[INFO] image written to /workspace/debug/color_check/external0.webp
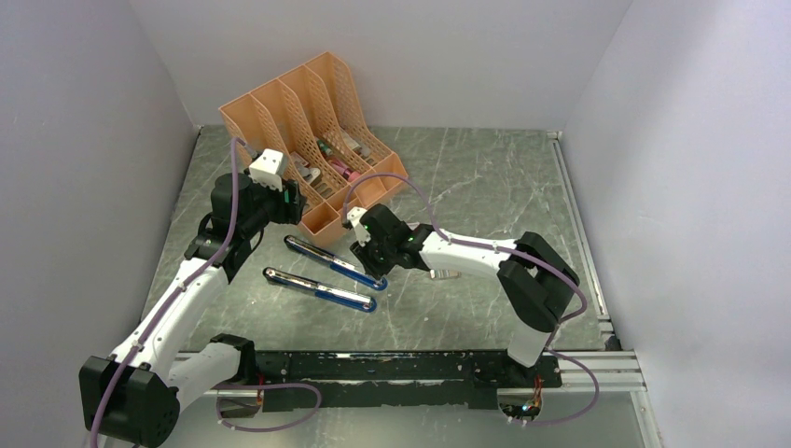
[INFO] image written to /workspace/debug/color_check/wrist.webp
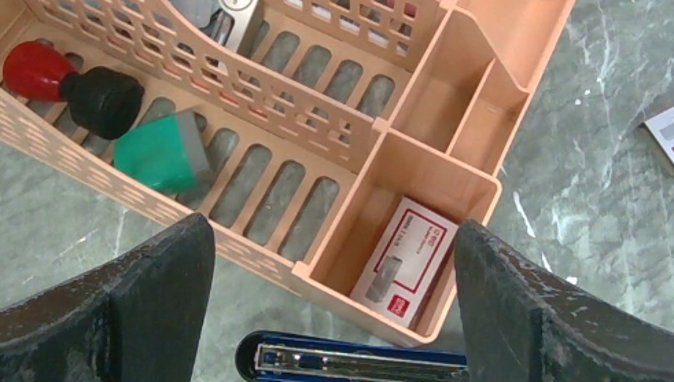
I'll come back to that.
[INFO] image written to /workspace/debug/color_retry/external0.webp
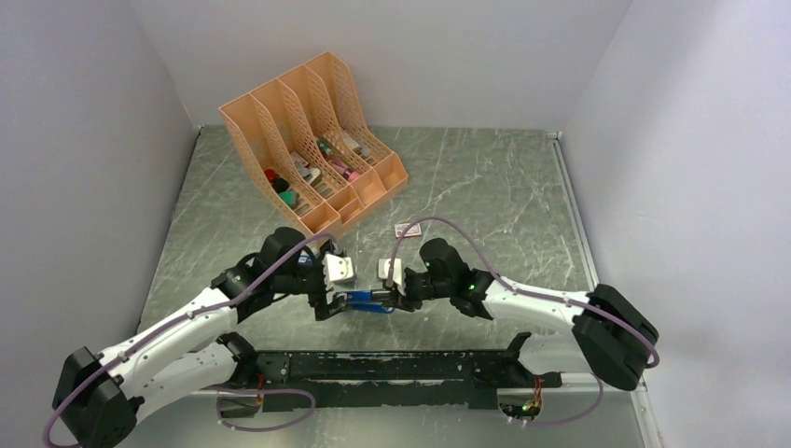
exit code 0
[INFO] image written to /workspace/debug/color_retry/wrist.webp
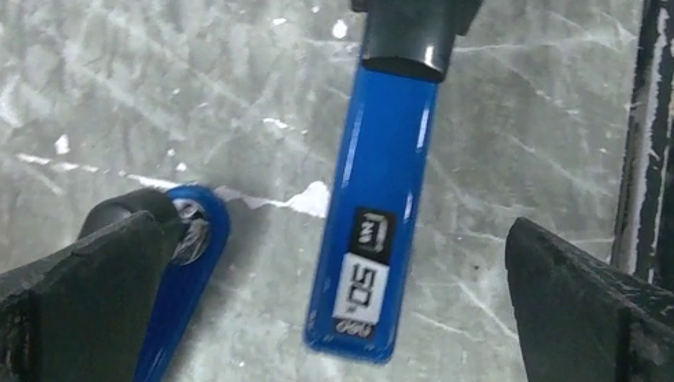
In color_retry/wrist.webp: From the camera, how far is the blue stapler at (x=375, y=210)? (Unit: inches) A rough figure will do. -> About 7 inches.
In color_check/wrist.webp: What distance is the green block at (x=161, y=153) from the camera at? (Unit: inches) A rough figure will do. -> About 14 inches.
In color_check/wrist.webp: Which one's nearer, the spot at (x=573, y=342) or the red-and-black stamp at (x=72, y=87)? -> The spot at (x=573, y=342).
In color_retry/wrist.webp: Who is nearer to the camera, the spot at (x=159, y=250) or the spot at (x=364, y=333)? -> The spot at (x=159, y=250).
